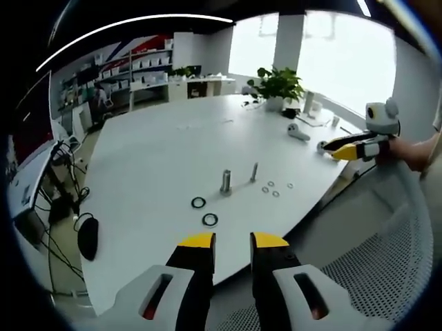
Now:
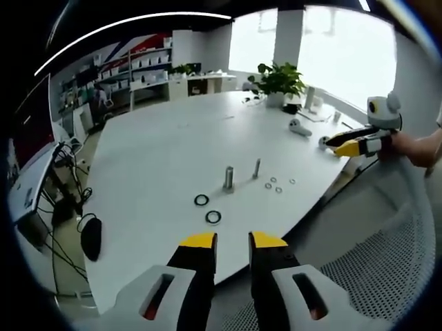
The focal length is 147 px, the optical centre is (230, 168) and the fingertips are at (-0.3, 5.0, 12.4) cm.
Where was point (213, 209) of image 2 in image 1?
[210, 211]
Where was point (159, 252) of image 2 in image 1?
[155, 253]
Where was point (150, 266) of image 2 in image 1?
[149, 266]
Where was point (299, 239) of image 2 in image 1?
[297, 241]
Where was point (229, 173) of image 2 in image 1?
[226, 176]
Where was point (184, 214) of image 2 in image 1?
[181, 216]
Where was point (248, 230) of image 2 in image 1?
[249, 231]
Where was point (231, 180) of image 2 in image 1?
[228, 183]
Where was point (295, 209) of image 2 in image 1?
[292, 213]
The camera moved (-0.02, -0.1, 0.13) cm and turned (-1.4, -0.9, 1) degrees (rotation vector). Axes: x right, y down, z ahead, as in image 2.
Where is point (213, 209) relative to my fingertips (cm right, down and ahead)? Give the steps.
Match in image 1: (210, 211)
Lens distortion: small
With the camera's turn undone = (210, 211) rotated by (1.4, 0.9, -1) degrees = (213, 207)
Shift in y = 207 - 209 = -2 px, too small to triangulate
Depth ≈ 32.4 cm
Right of the camera ≈ -3.9 cm
Down from the camera ≈ 9.3 cm
Offset = (right, down, depth) - fingertips = (-3.9, 9.3, 32.4) - (-0.3, 5.0, 12.4) = (-3.6, 4.3, 20.0) cm
Would the fingertips close on that exact spot? no
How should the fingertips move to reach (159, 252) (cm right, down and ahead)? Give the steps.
Match in image 1: (155, 253)
Lens distortion: too large to triangulate
Depth ≈ 23.1 cm
Right of the camera ≈ -14.2 cm
Down from the camera ≈ 16.7 cm
Offset = (right, down, depth) - fingertips = (-14.2, 16.7, 23.1) - (-0.3, 5.0, 12.4) = (-13.9, 11.7, 10.7) cm
Would the fingertips close on that exact spot? no
